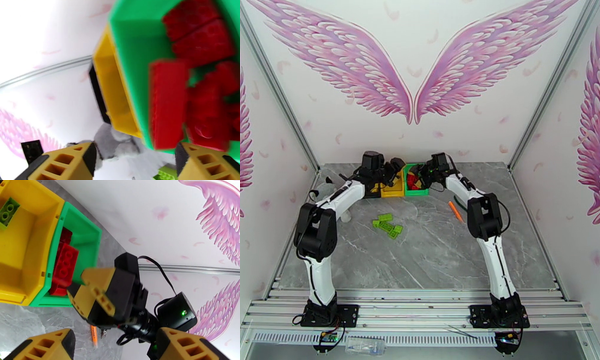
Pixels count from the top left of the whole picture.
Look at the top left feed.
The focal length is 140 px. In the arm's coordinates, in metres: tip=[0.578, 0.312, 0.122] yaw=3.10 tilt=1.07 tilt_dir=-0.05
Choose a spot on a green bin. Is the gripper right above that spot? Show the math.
Green bin: pixel (137, 39)
Where the gripper would land: (156, 141)
Gap right in the image ≈ -0.072 m
Gap up in the image ≈ 0.059 m
Image right, in the arm's axes = (cos(yaw), sin(yaw)) = (cos(3.10), sin(3.10)) = (-0.999, 0.042)
Image up, in the arm's axes = (-sin(yaw), cos(yaw)) = (-0.042, -0.999)
Move = gap right × image right + gap up × image up = -0.072 × (-0.999, 0.042) + 0.059 × (-0.042, -0.999) = (0.069, -0.062) m
Goal = tip + move = (0.578, 0.312) + (0.069, -0.062) = (0.647, 0.250) m
Distance to move = √(0.069² + (-0.062)²) = 0.093 m
Lined up (within 0.02 m)? 0.093 ≥ 0.02, so no
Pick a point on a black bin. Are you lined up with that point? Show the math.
Black bin: pixel (97, 92)
Where the gripper would land: (156, 141)
Gap right in the image ≈ -0.258 m
Gap up in the image ≈ -0.101 m (measured in the arm's xy plane; from this camera angle, the point appears above the landing spot)
Image right, in the arm's axes = (cos(yaw), sin(yaw)) = (cos(3.10), sin(3.10)) = (-0.999, 0.042)
Image up, in the arm's axes = (-sin(yaw), cos(yaw)) = (-0.042, -0.999)
Move = gap right × image right + gap up × image up = -0.258 × (-0.999, 0.042) + (-0.101) × (-0.042, -0.999) = (0.262, 0.090) m
Goal = tip + move = (0.578, 0.312) + (0.262, 0.090) = (0.840, 0.402) m
Distance to move = √(0.262² + 0.090²) = 0.277 m
Lined up (within 0.02 m)? 0.277 ≥ 0.02, so no
